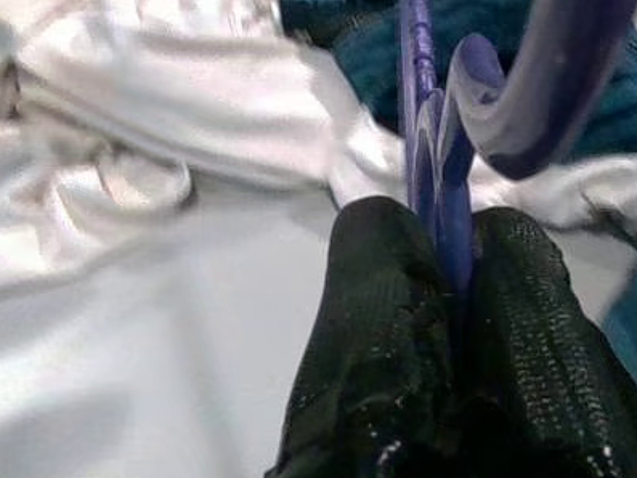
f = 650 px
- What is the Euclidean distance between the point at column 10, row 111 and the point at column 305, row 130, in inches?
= 5.1
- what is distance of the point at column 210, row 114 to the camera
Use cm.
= 29.3
